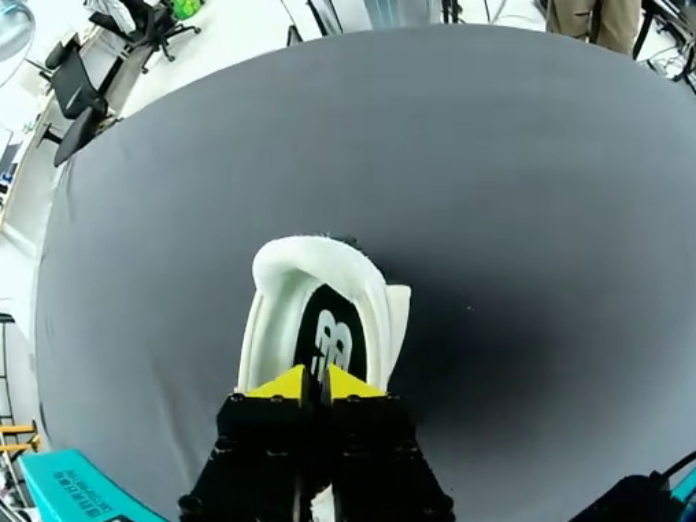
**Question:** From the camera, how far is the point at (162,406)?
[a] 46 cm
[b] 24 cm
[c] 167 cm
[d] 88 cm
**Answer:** [b] 24 cm

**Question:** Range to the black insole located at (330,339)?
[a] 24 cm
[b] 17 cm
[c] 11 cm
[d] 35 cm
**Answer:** [b] 17 cm

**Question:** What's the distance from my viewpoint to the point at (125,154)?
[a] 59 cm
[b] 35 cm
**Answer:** [b] 35 cm

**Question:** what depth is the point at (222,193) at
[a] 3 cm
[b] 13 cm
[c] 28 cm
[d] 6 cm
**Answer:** [c] 28 cm

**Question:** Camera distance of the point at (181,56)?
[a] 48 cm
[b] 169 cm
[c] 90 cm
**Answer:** [b] 169 cm

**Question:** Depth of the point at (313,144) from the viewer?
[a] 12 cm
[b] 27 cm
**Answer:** [b] 27 cm

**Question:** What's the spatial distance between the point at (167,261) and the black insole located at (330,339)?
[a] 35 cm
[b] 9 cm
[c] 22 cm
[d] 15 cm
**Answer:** [c] 22 cm

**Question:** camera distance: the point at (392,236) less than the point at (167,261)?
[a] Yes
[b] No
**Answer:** [a] Yes

